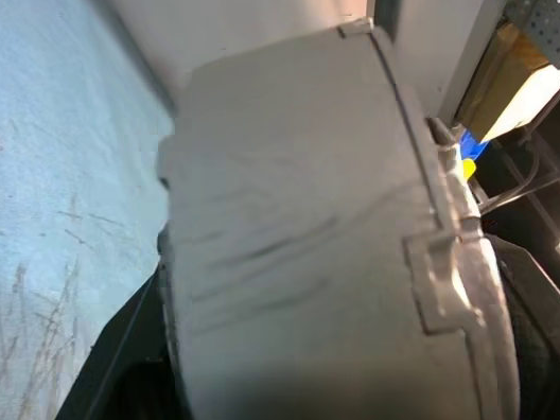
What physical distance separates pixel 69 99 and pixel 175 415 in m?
0.28

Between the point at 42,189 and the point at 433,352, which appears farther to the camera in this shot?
the point at 42,189

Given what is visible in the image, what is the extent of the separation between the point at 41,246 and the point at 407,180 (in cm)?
17.0

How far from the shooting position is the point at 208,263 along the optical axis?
63mm

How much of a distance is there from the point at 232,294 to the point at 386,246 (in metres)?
0.02

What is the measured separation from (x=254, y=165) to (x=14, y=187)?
0.16m

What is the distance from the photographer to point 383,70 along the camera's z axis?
0.07 meters

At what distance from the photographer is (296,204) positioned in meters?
0.06

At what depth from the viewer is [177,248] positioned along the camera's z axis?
0.210 feet

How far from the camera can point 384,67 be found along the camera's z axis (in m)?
0.07

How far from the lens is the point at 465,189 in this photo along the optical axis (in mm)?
62

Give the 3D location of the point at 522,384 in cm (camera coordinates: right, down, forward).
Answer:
(3.6, 2.6, 6.0)

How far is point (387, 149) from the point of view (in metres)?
0.06

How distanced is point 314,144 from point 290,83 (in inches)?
0.52

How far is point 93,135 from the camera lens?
0.31 m

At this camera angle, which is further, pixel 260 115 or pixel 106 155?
pixel 106 155

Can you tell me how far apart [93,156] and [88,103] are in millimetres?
65

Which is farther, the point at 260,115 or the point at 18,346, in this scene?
the point at 18,346

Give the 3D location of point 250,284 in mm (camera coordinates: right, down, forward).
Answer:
(-4, 11, 61)

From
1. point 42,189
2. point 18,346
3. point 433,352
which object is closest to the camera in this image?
point 433,352

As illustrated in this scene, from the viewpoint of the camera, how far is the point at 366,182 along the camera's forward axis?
0.06 metres

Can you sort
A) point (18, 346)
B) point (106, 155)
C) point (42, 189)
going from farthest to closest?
point (106, 155), point (42, 189), point (18, 346)

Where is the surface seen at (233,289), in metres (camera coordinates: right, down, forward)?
(-0.007, 0.012, 0.061)
